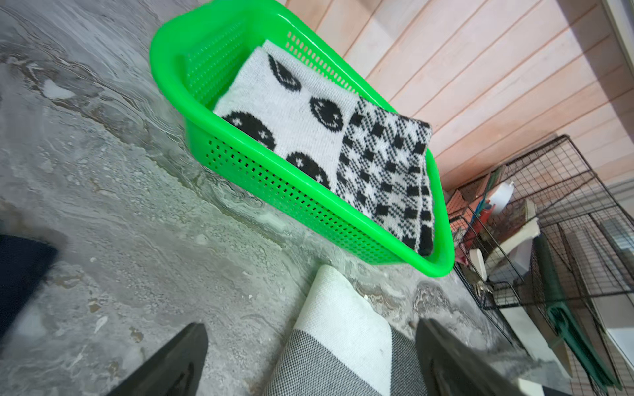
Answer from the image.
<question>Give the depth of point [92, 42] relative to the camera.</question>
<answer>23.7 cm</answer>
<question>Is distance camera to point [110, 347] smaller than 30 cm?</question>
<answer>yes</answer>
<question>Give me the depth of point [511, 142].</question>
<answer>53.6 cm</answer>
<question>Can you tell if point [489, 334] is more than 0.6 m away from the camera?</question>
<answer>no</answer>
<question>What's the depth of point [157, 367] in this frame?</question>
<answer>6.5 cm</answer>
